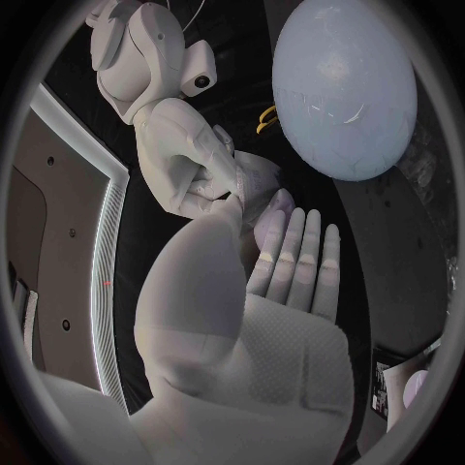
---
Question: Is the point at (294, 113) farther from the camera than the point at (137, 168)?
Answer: no

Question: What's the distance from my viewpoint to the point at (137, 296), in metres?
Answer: 0.816 meters

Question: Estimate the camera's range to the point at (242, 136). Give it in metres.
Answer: 0.771 meters

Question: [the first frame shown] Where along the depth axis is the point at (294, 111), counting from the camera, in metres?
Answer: 0.093 meters

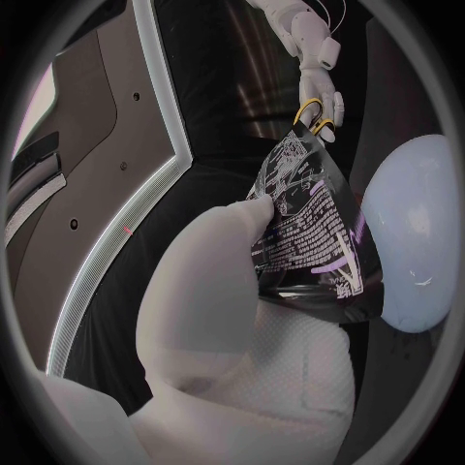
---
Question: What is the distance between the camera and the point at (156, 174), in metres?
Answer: 1.306 meters

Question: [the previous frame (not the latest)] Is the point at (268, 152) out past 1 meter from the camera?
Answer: no

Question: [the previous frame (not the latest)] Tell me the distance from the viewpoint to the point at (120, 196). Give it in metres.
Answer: 1.202 meters

